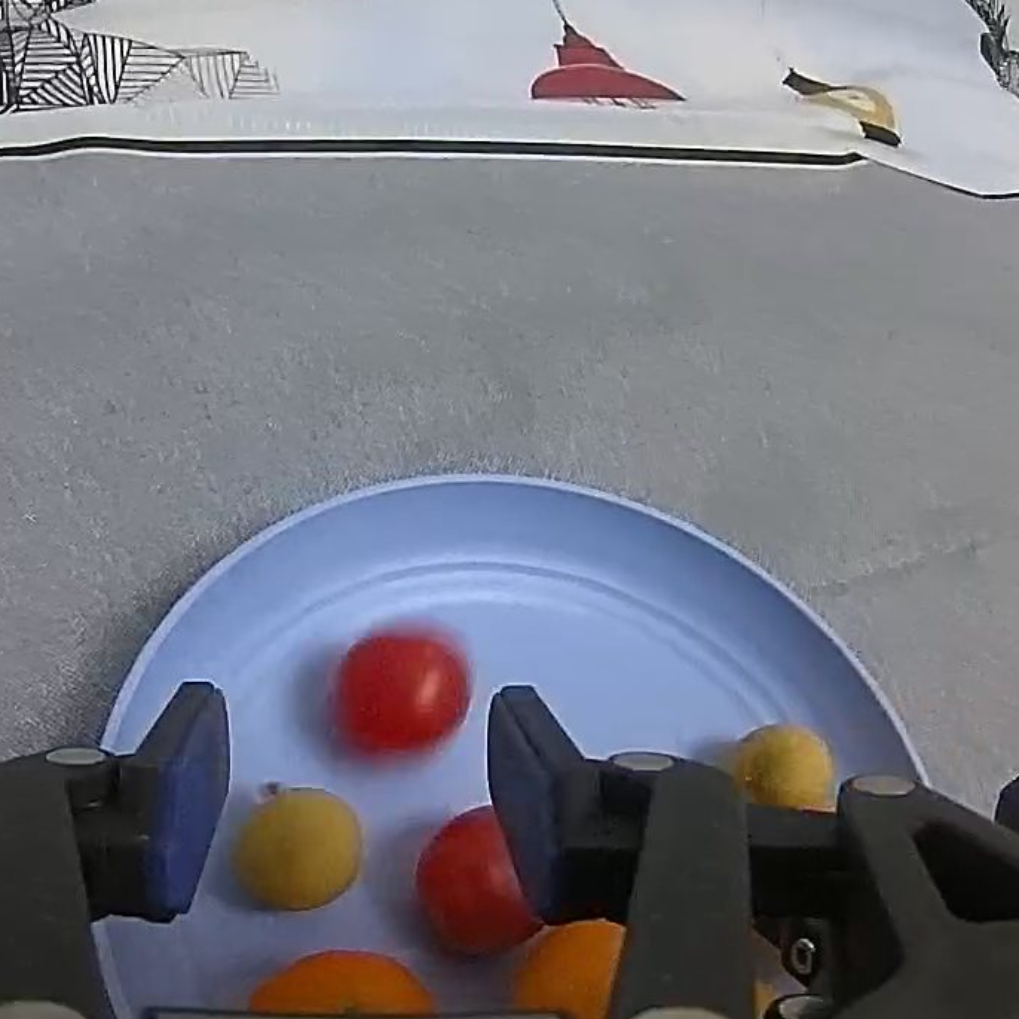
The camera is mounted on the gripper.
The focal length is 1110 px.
if the fingers only open to 20 mm, is the blurred red tomato at (400,691) too wide for them? Answer in JSON. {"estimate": true}
To head to the blue plate at (516,520), should the blurred red tomato at (400,691) move down or up in the image? Answer in JSON. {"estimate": "up"}
